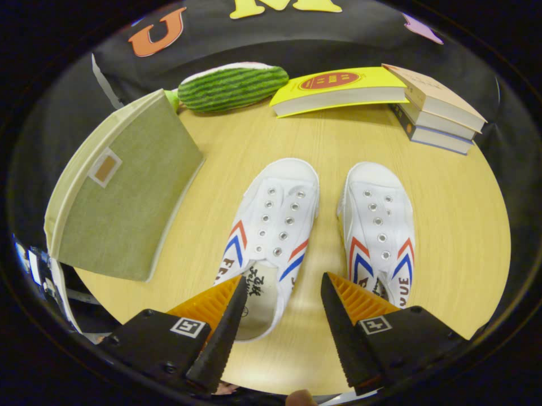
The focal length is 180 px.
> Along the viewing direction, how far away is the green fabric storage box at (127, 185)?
18.4 centimetres
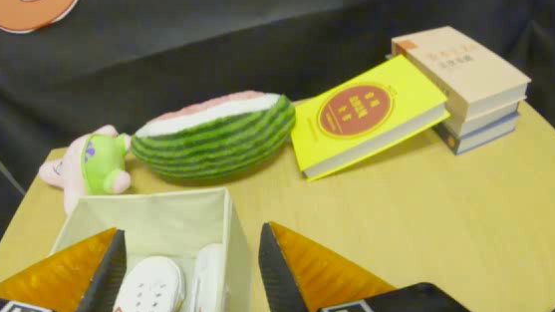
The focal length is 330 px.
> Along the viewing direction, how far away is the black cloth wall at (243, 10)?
65.0 centimetres
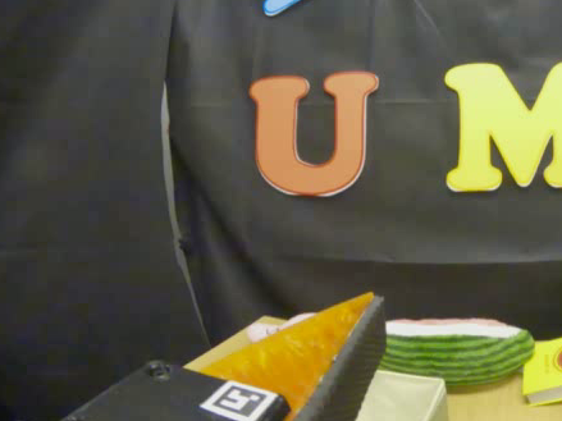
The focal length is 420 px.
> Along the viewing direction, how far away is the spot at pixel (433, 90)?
85.1 centimetres
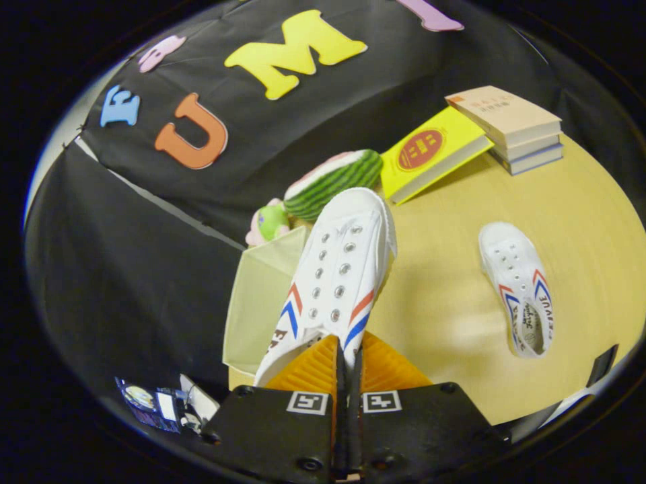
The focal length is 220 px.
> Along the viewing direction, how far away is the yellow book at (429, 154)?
38.6 centimetres
